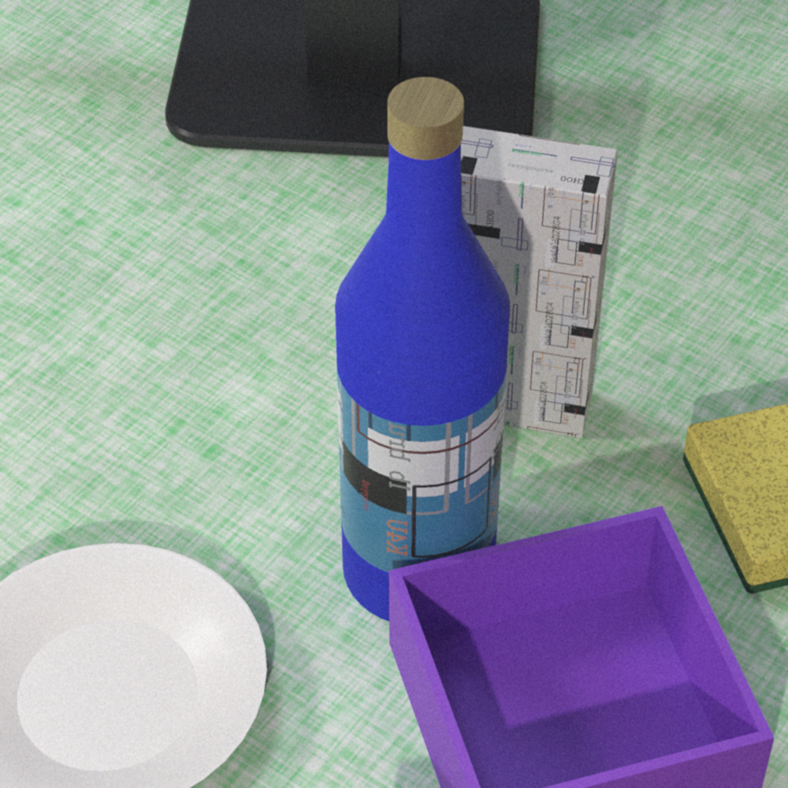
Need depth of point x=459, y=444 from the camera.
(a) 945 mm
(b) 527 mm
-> (a)
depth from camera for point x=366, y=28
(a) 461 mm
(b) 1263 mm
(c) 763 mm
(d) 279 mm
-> (b)
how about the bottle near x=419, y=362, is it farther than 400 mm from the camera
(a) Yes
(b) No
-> (a)
